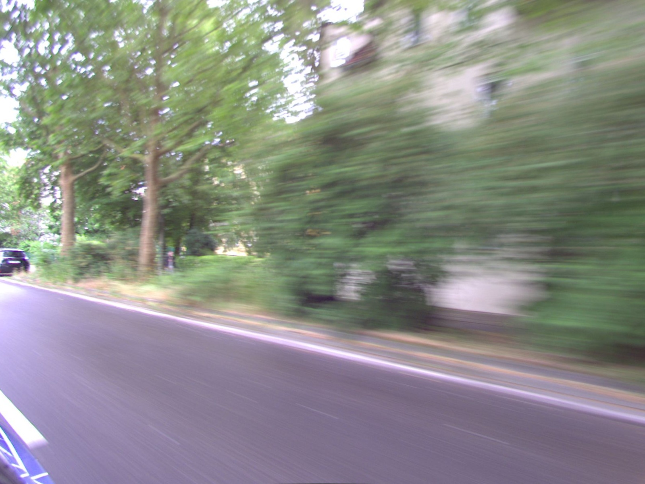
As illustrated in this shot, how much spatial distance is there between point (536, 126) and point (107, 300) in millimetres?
11123

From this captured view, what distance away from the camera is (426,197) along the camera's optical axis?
5.08 metres

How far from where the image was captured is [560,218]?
13.0ft

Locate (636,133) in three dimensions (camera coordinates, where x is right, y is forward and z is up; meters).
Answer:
(2.76, 3.51, 0.93)

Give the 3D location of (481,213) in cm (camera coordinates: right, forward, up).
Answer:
(173, 435, 30)

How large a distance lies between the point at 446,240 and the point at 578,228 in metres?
1.40

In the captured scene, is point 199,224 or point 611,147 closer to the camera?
point 611,147

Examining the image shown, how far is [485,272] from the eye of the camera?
4.62 meters

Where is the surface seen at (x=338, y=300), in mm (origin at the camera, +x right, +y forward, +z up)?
(311, 7749, -1093)

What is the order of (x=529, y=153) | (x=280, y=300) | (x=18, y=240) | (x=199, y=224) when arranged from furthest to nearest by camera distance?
(x=18, y=240)
(x=199, y=224)
(x=280, y=300)
(x=529, y=153)

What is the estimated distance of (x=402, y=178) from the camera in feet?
17.1

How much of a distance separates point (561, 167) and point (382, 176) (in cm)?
204

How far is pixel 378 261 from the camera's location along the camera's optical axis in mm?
5070

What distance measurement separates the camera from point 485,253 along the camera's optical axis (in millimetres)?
4599

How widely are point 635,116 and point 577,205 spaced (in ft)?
2.84

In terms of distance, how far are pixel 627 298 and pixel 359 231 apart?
2.98m

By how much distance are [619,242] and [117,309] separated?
33.6 feet

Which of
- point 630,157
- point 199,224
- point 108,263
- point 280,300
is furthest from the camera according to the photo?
point 199,224

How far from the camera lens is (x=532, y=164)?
172 inches

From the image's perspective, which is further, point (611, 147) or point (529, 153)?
point (529, 153)

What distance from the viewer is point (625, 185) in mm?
3600

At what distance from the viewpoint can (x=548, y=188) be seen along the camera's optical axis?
4.00 meters

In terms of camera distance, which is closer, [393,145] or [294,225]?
[393,145]
